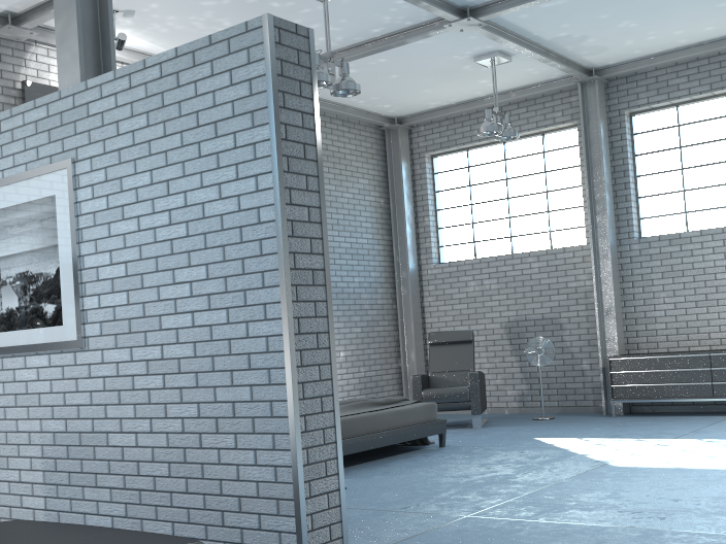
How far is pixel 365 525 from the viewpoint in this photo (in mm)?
5073

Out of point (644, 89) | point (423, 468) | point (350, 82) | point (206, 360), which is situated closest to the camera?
point (206, 360)

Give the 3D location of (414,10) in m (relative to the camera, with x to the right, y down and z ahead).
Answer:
(0.47, -2.37, 8.40)

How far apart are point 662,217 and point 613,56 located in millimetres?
1930

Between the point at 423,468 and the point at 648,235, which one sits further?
the point at 648,235

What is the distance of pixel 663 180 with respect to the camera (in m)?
10.5

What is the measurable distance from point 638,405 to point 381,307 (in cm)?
353

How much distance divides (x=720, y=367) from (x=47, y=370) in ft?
23.0

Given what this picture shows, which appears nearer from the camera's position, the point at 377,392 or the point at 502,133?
the point at 502,133

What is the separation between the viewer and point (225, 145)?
4231 mm

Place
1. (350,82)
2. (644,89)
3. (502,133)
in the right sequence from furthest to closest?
(644,89), (502,133), (350,82)

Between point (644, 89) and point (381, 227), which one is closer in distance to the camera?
point (644, 89)

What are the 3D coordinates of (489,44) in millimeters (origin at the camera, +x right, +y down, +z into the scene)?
(1304, -2340, 9513)

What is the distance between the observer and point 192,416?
171 inches

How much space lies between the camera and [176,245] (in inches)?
174

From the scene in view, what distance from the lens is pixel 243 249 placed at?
13.6 ft

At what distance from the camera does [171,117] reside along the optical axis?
4.46m

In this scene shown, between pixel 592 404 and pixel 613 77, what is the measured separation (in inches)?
152

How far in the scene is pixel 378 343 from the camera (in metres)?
11.9

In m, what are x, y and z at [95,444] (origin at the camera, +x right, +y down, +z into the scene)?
(-1.40, 0.91, 4.80)

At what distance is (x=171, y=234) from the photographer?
4.45m

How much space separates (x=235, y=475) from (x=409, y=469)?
10.6 ft

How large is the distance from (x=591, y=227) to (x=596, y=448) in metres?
3.64
